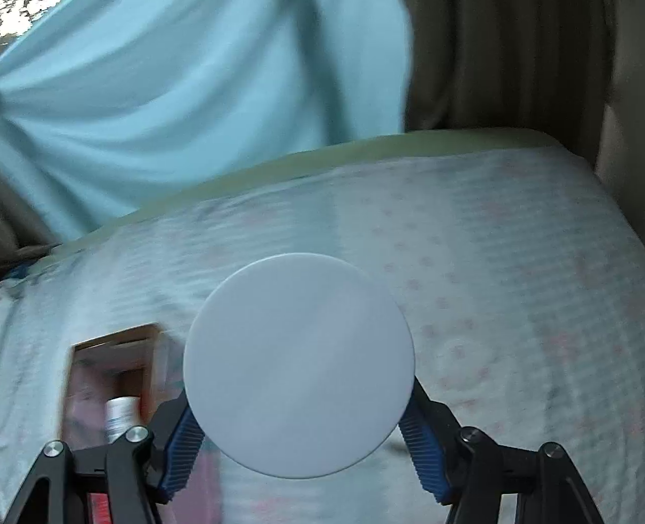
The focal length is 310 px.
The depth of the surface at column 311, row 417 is 7.2 cm.
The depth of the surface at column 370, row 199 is 44.7 cm.
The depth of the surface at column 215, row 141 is 73.9 cm.
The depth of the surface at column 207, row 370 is 7.8 cm.
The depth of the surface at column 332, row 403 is 7.4 cm.
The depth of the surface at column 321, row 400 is 7.4 cm.
